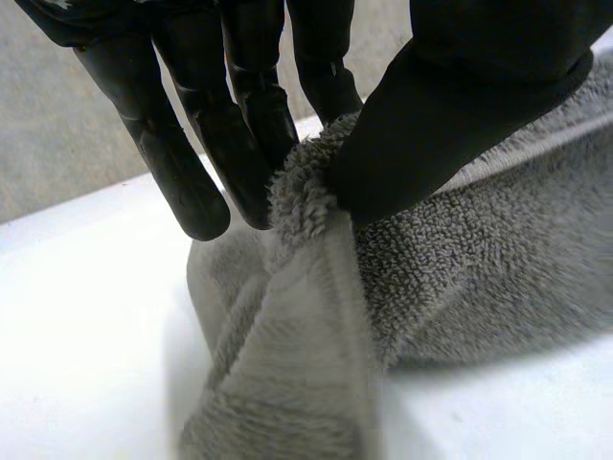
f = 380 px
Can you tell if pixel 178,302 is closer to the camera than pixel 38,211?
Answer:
Yes
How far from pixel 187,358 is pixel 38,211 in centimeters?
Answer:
About 50.2 centimetres
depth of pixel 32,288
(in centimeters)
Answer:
About 34.9 centimetres
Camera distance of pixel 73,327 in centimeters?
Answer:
About 27.9 centimetres
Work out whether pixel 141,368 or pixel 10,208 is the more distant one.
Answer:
Pixel 10,208
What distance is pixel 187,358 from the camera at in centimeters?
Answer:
About 22.3 centimetres
